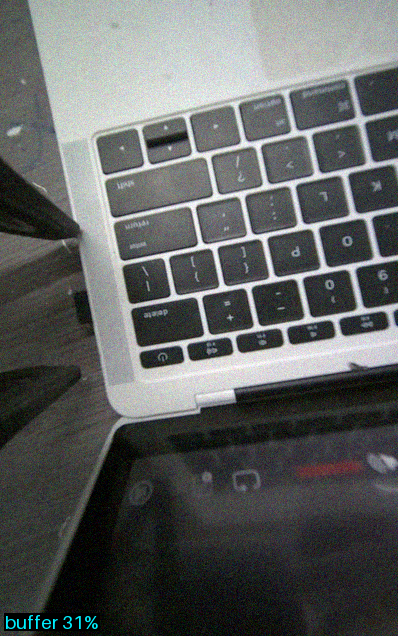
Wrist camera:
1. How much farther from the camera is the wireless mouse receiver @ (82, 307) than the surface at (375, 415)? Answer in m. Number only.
0.025
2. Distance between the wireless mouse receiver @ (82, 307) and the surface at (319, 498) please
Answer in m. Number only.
0.100
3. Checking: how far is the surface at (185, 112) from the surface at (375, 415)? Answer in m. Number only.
0.131
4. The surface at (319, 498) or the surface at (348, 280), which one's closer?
surface at (319, 498)
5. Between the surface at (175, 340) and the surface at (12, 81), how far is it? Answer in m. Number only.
0.137
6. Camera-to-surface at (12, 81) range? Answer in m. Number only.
0.102
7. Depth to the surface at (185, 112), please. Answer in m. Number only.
0.091
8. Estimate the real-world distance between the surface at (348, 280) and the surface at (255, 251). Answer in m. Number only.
0.036
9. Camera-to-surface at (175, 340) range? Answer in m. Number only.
0.094
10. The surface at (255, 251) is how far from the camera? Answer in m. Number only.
0.090
